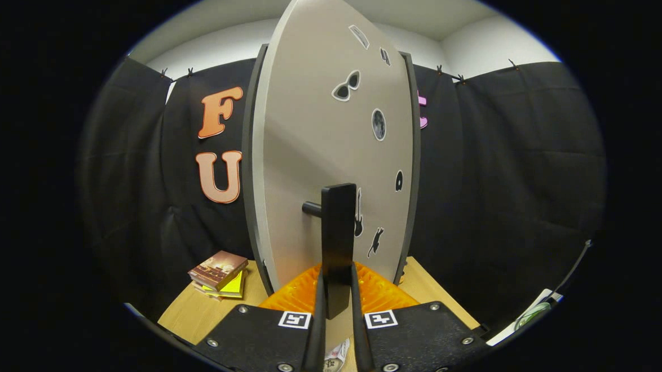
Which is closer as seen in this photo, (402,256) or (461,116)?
(402,256)

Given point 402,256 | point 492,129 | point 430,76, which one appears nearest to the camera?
point 402,256

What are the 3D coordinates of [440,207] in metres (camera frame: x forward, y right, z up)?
(0.975, 0.659, -0.147)

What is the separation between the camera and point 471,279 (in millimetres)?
812

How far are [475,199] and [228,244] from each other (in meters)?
1.536

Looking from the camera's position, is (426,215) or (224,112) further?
(426,215)

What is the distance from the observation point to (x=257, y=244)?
37.7 centimetres

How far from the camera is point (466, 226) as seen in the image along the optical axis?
938mm

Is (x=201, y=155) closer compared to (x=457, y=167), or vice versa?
(x=201, y=155)

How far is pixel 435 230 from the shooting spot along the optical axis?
3.253 feet

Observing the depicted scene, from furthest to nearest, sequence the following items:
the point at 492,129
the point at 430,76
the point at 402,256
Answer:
the point at 430,76, the point at 492,129, the point at 402,256

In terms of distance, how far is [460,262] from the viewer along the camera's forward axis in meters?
0.922

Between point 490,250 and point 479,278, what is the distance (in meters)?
0.242

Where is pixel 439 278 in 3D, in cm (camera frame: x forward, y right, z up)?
(103.3, 79.9, -79.6)

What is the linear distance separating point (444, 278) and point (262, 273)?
1.286 meters

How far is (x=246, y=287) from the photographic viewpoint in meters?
0.633

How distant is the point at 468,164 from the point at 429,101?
1.707 feet

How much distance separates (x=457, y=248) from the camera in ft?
3.176

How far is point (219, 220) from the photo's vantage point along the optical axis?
0.897m

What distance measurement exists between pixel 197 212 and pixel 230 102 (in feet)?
2.460

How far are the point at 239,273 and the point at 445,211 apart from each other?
46.60 inches

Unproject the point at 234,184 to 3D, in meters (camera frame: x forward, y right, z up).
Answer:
(0.864, -0.497, 0.013)

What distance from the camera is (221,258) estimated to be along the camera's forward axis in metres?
0.675
